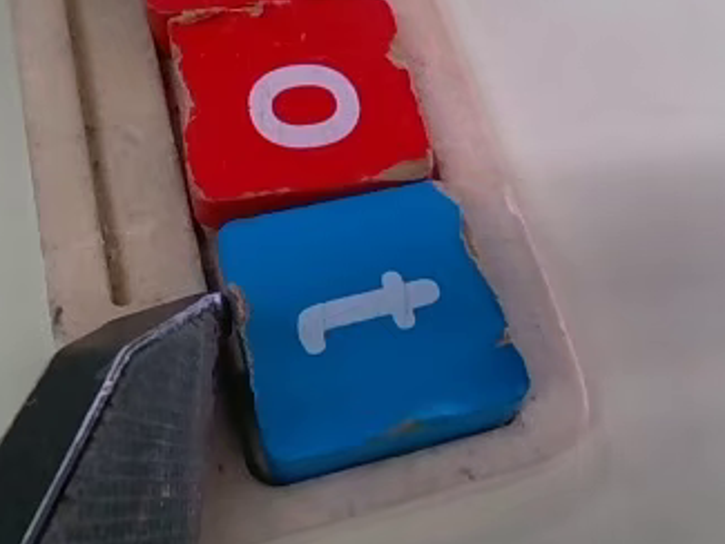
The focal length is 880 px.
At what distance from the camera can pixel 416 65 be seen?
0.424 feet

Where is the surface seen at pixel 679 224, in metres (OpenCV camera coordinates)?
(0.045, -0.007, 0.122)

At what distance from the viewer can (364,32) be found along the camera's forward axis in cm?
12.2

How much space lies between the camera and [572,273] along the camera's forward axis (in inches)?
4.61

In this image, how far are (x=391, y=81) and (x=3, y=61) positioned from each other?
5.7cm

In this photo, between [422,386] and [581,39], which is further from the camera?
[581,39]

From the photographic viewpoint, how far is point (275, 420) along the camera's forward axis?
98 millimetres

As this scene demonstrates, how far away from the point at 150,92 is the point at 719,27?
0.298 feet

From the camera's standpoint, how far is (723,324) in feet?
0.377

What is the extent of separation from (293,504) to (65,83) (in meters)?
0.067

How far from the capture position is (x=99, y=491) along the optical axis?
68mm

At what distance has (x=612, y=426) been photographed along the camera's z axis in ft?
0.353

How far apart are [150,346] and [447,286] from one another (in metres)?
0.039

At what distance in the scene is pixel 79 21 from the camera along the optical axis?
0.425 feet

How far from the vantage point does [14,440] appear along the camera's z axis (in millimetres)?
69

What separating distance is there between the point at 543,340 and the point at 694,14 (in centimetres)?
6.8

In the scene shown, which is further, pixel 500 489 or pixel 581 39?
pixel 581 39

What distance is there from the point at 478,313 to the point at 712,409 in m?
0.034

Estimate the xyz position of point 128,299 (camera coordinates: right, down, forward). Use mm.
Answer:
(-29, 3, 111)

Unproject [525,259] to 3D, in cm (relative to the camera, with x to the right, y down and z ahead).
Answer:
(2.2, -0.2, 11.5)
